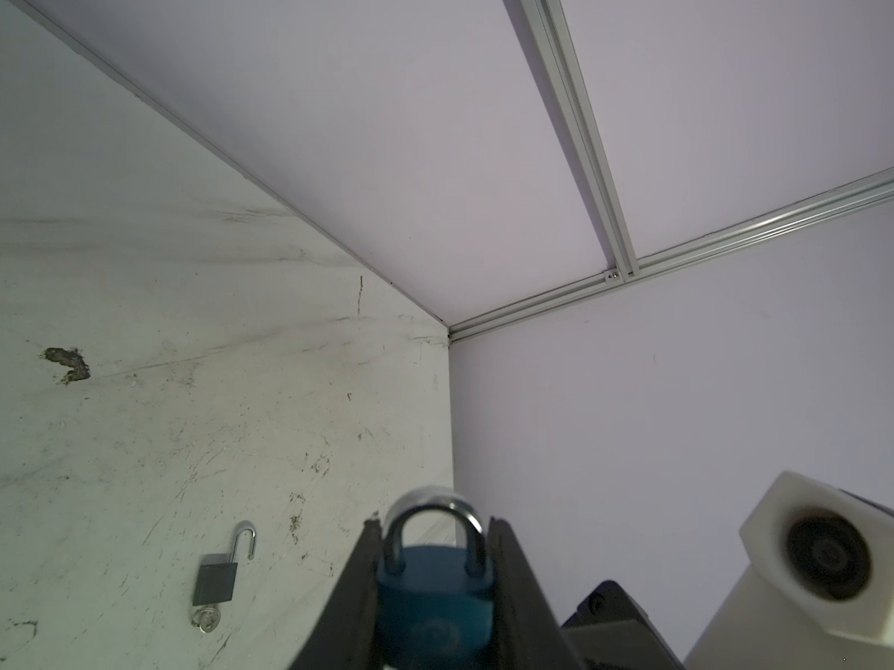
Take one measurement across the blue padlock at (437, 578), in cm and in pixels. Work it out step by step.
True size ≈ 2.4 cm
Edges: (376, 578), (494, 578)
Size in the image = 494 - 376 = 118 px
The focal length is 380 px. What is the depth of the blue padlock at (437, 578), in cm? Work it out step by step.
Distance = focal length · true size / size in the image = 380 · 2.4 / 118 = 7.7 cm
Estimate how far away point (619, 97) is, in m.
0.43
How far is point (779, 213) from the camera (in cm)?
59.2
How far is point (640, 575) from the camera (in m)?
0.57
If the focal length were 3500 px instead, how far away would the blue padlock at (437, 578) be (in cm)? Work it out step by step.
Distance = focal length · true size / size in the image = 3500 · 2.4 / 118 = 71.2 cm
